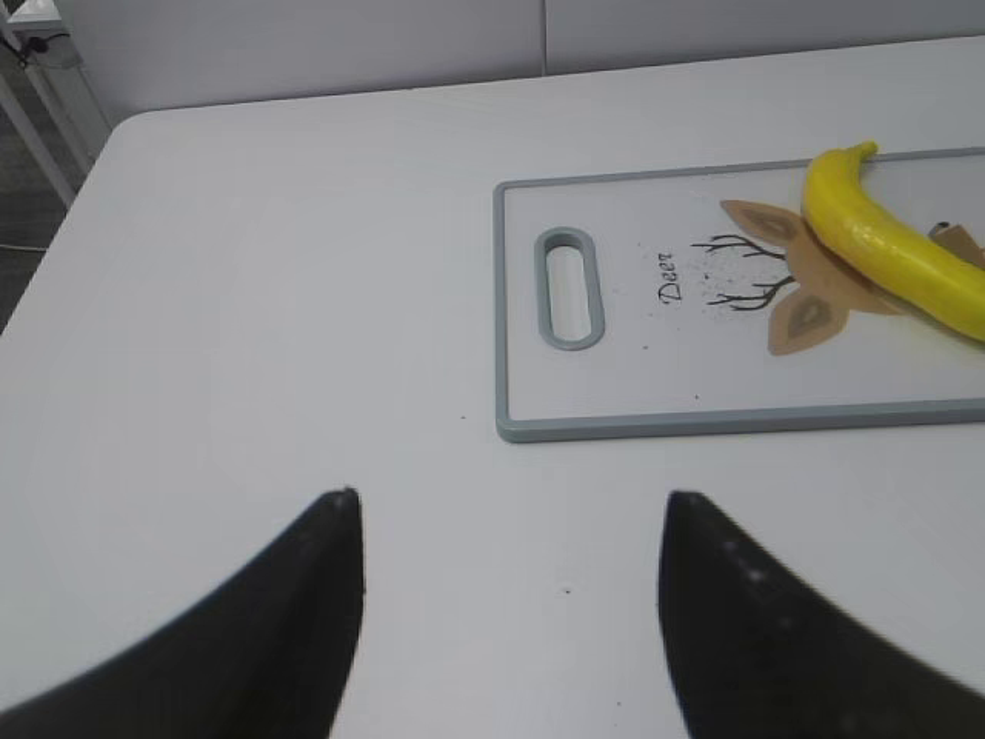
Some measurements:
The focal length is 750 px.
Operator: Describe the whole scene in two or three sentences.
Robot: A white table holds a white cutting board with a grey rim, a handle slot and a picture of a deer's head. A yellow banana lies across the board, and both run out of view on the right. Two dark, blurry gripper fingers reach in from the bottom, and a pale panel stands behind the table.
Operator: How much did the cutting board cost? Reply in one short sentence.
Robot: I can't tell its price from the photo.
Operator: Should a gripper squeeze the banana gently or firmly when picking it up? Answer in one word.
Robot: Gently
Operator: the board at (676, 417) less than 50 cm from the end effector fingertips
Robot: Yes
